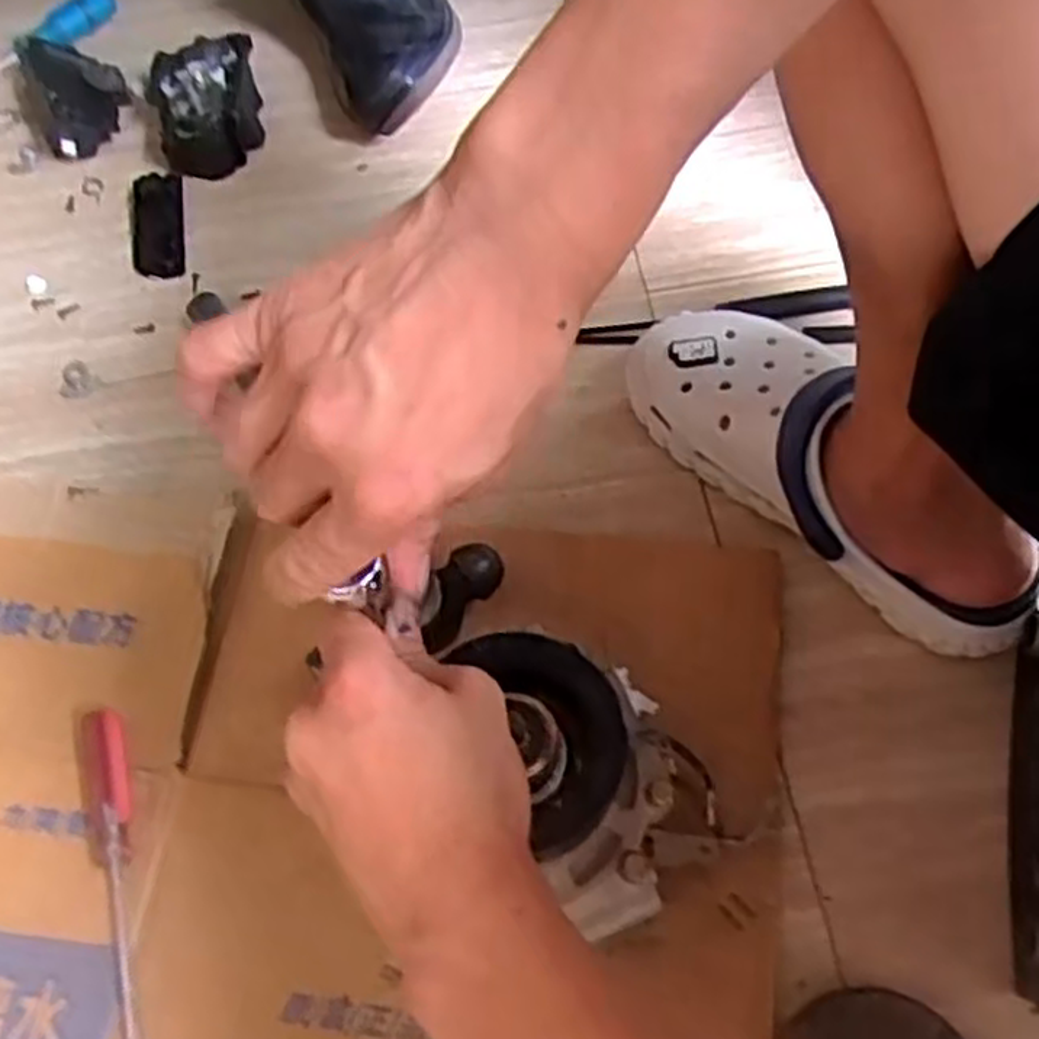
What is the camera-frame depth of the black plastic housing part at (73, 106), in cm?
82.4
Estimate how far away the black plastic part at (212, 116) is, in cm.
80.7
